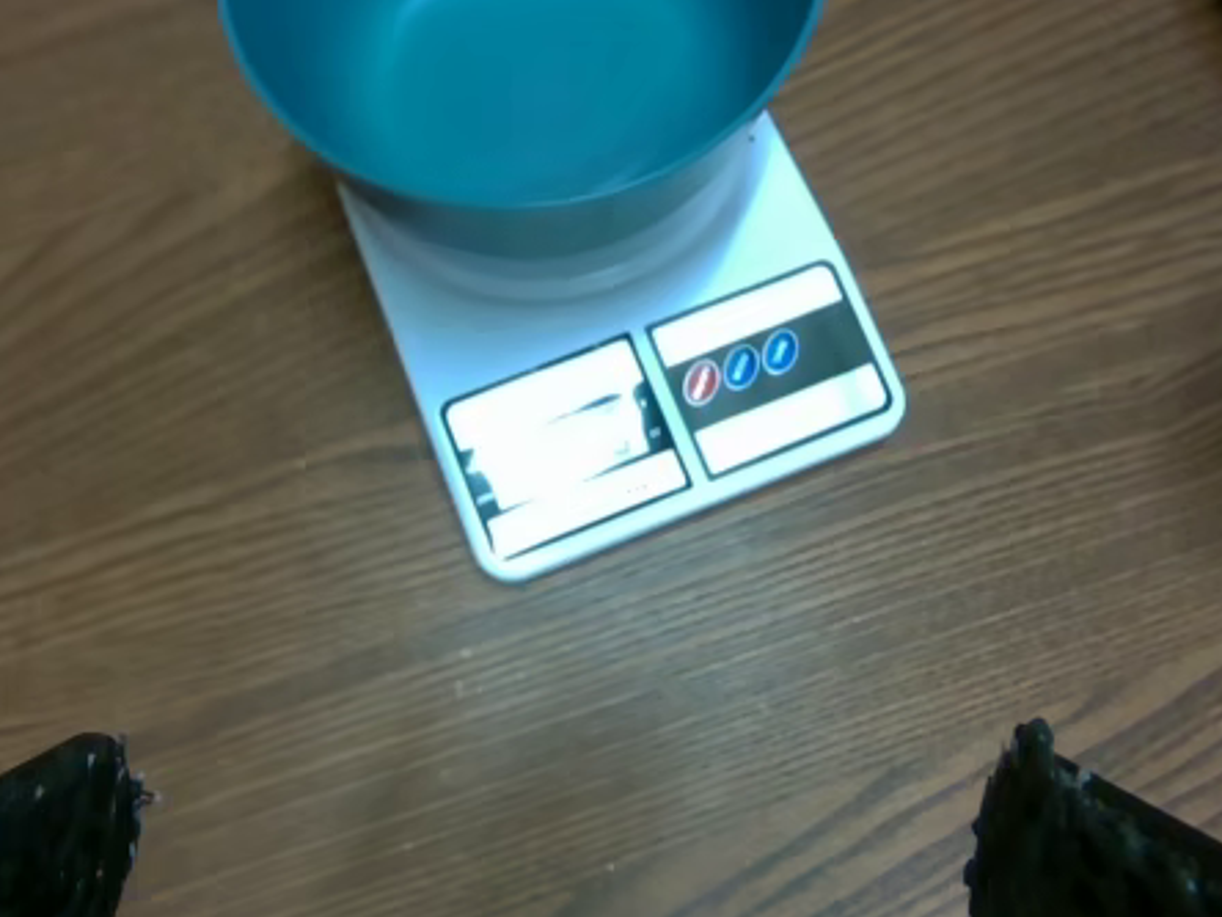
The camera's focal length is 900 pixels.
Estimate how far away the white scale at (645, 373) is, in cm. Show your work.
Physical size ≈ 15.1 cm
Edges: (415, 392), (833, 236)
Size in pixels = √((833 − 415)² + (392 − 236)²) = 446 px
Distance = focal length × physical size / size in pixels = 900 × 15.1 / 446 = 30.5 cm
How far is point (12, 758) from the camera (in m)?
0.29
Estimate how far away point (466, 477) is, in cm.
29.1
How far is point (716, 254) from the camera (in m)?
0.30
